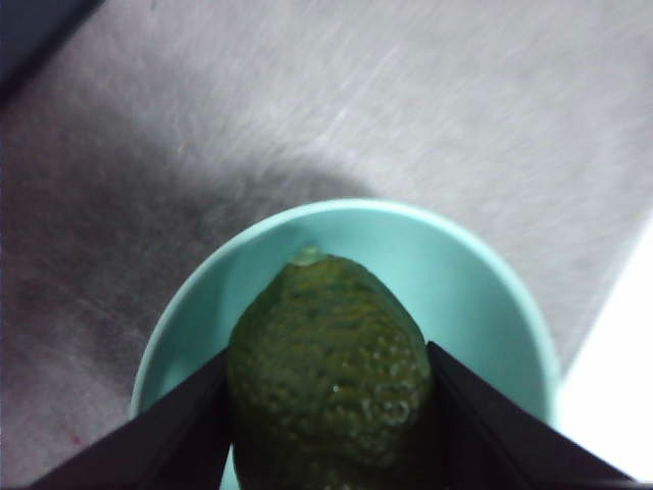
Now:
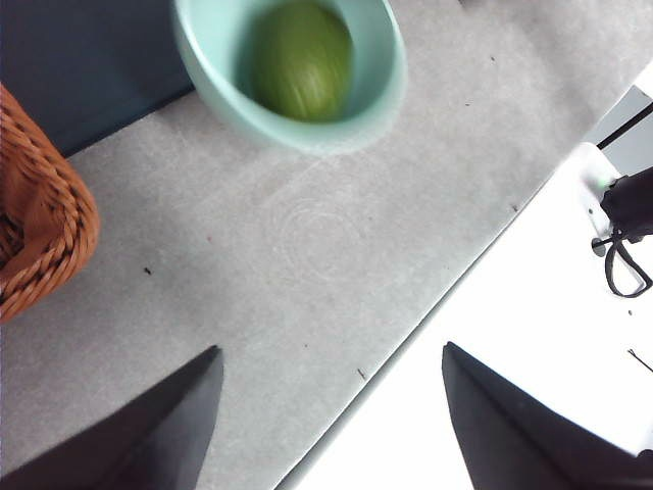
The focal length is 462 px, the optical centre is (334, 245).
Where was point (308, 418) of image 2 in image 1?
out of view
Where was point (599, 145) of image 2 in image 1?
out of view
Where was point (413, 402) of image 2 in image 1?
out of view
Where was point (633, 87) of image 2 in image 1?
out of view
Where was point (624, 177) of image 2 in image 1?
out of view
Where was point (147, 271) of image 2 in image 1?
out of view
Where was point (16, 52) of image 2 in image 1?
out of view
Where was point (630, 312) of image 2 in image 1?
out of view
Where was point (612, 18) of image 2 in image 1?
out of view
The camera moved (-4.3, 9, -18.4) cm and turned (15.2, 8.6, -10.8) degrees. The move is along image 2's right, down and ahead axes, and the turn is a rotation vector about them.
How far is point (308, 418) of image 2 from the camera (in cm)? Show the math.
In image 1: out of view, so can't triangulate
Estimated depth ≈ 30.6 cm
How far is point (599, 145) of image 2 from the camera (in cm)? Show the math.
In image 1: out of view, so can't triangulate
Estimated depth ≈ 51.0 cm
